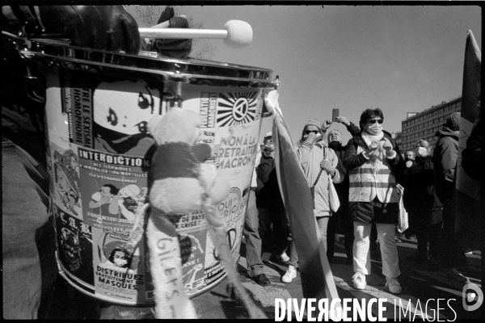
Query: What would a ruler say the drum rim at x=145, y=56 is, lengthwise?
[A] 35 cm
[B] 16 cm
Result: [A]
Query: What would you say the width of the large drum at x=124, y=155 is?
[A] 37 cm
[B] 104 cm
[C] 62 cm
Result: [A]
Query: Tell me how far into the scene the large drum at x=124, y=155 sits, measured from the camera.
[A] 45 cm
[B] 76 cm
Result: [B]
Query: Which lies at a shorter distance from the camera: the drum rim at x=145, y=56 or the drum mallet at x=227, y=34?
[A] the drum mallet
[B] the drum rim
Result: [B]
